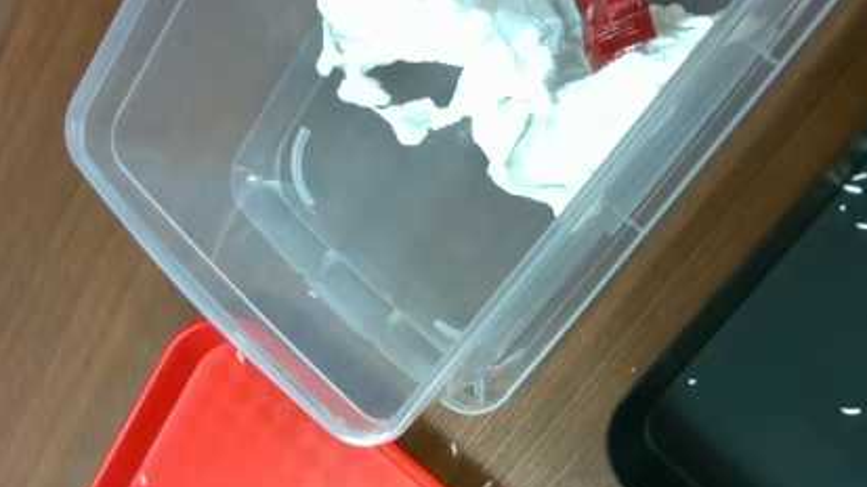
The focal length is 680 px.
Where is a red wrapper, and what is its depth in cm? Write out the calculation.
Location: (626, 17)
Edge pixels: (582, 16), (647, 0)
Size in the image = √((647 − 582)² + (16 − 0)²) = 67 px
Real size ≈ 2.6 cm
Depth = focal length × real size / size in the image = 680 × 2.6 / 67 = 26.4 cm
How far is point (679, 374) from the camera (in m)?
0.291
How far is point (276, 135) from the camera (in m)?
0.339
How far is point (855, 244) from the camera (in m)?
0.267
